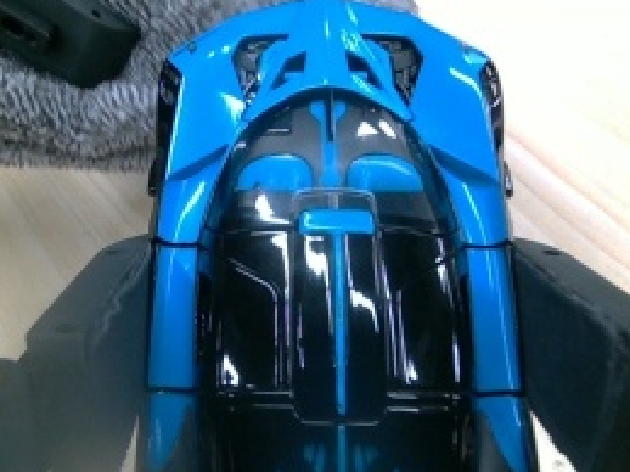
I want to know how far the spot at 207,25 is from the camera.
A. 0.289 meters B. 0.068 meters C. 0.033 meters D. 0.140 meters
D. 0.140 meters
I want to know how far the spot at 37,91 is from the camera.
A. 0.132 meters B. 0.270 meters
A. 0.132 meters
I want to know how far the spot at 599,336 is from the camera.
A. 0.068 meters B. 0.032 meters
A. 0.068 meters
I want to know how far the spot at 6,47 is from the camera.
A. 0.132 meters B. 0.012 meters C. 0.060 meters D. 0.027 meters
A. 0.132 meters
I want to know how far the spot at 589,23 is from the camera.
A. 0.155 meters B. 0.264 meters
B. 0.264 meters
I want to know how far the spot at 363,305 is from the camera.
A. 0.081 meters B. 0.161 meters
A. 0.081 meters
